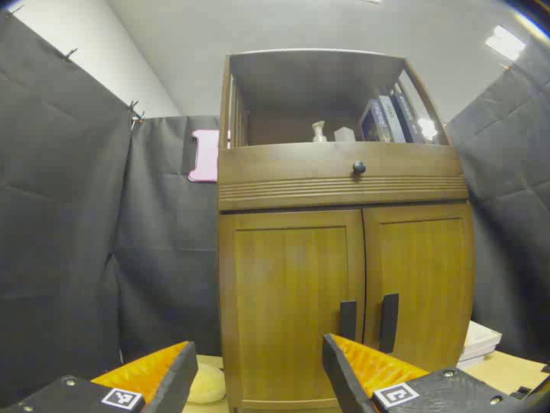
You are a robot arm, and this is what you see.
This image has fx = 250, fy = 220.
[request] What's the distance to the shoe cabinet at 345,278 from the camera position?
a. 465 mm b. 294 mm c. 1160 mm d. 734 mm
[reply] a
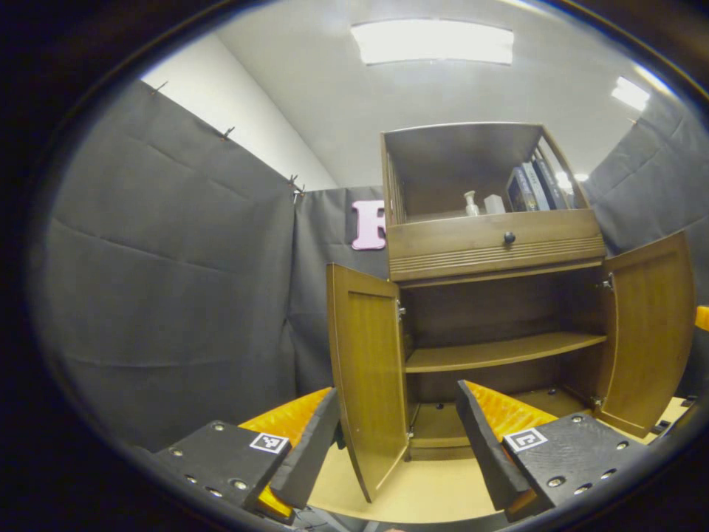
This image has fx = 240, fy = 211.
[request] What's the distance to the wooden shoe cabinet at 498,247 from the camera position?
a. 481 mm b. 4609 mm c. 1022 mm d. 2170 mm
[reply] a
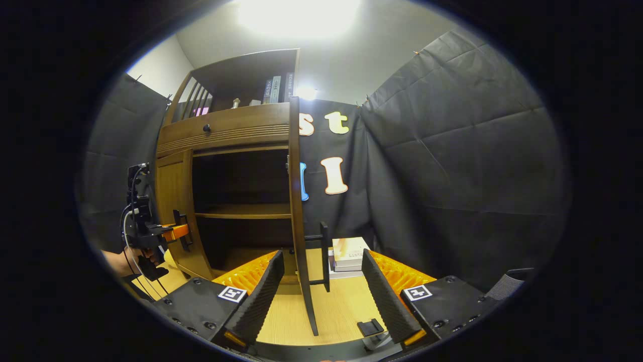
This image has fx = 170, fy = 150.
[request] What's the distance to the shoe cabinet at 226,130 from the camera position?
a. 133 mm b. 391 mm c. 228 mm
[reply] b
